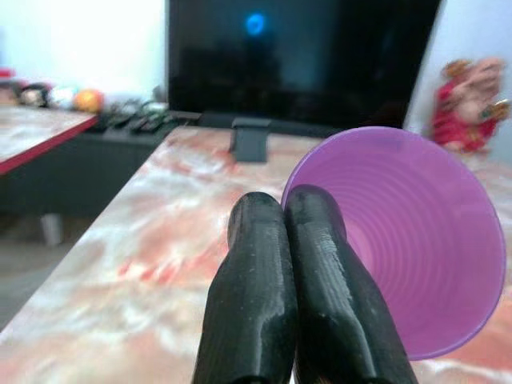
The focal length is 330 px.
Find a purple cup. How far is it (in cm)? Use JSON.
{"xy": [426, 234], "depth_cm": 13.2}
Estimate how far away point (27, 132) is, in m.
0.648
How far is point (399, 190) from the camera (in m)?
0.137
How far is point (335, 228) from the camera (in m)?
0.076
